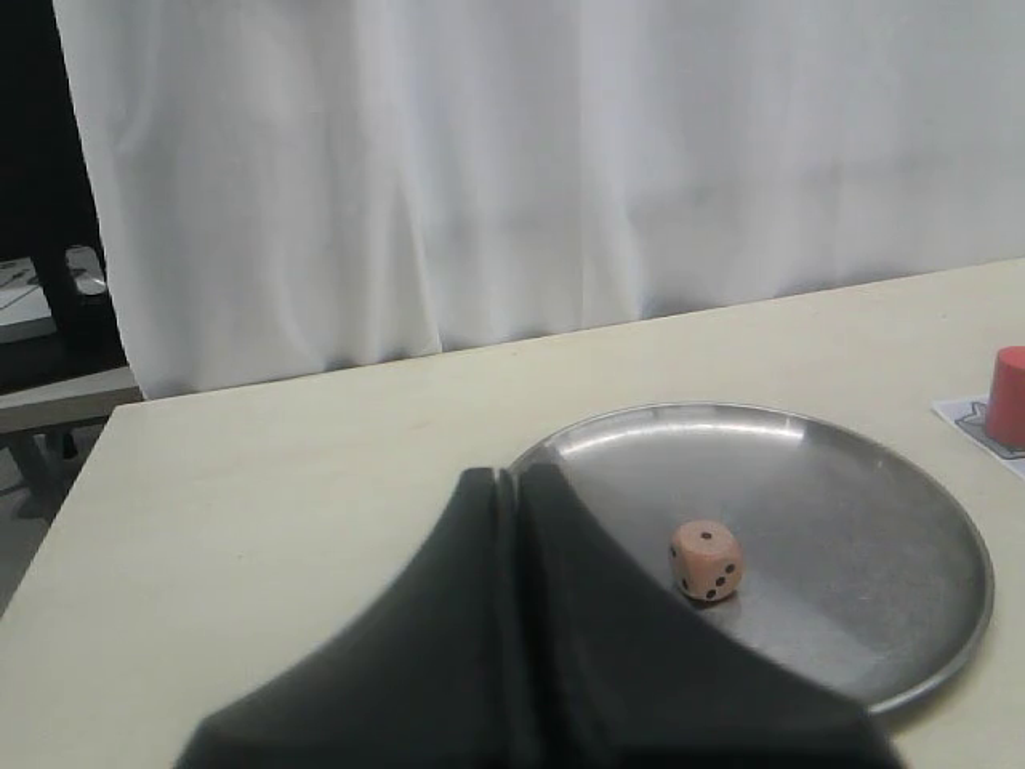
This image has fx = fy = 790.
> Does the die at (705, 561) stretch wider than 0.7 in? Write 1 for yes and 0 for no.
1
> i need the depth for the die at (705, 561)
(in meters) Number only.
0.376
